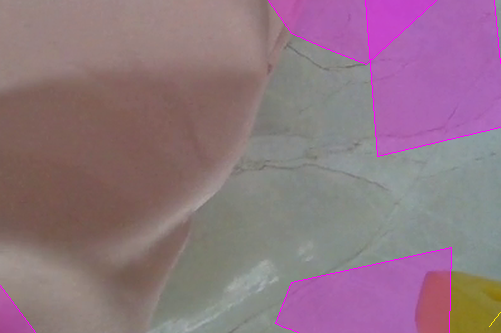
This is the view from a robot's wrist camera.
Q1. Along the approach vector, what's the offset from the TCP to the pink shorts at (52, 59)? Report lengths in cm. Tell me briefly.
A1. Estimated 4.8 cm.

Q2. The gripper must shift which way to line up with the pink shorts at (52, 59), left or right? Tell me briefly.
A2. Left, no doubt.

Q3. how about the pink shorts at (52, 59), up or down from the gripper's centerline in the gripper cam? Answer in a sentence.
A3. The answer is up.

